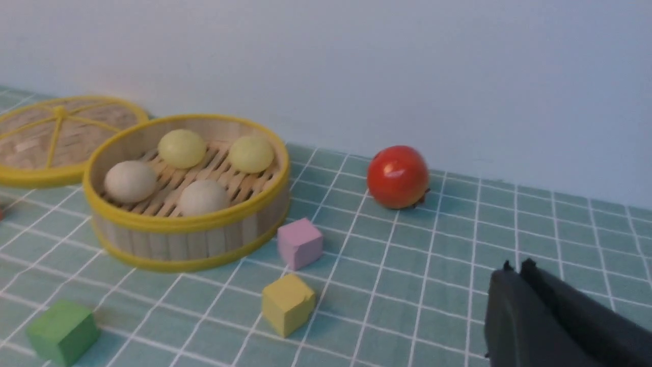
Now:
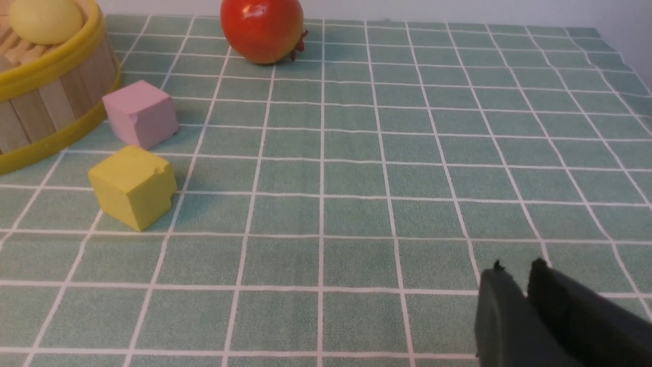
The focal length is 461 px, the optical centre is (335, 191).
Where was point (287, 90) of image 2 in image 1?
[404, 235]
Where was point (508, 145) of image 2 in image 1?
hidden
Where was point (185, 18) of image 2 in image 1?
[340, 156]
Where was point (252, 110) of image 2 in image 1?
[374, 248]
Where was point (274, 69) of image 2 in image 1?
[398, 213]
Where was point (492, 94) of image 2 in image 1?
[577, 273]
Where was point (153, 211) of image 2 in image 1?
[295, 324]
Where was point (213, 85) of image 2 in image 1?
[351, 220]
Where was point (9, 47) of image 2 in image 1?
[223, 171]
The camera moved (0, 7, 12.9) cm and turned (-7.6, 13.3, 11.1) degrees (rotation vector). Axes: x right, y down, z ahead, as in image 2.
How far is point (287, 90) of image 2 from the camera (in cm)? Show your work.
In image 1: (404, 235)
Lens distortion: small
With the camera's turn undone = (404, 235) rotated by (7.6, -13.3, -11.1) degrees = (298, 170)
Shift in y = 170 − 90 = 80 px
Pixels from centre = 170 − 191 = -21 px
Depth = (focal length × move down − pixels from centre × move ahead) / shift = (461 × 7 − (-21) × 12.9) / 80 = (3227 − (-270.9)) / 80 = 3497.9 / 80 = 43.7 cm
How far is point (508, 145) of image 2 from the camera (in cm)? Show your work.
In image 1: hidden, so can't triangulate
Depth ≈ 38.1 cm
